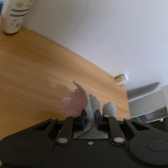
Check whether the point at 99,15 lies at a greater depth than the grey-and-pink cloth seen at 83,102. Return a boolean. True
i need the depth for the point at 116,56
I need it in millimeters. 400 mm.
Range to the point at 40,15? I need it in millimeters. 235 mm.
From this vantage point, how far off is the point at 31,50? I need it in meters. 0.257 m.
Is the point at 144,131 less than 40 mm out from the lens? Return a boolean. False
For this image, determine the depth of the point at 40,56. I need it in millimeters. 273 mm.
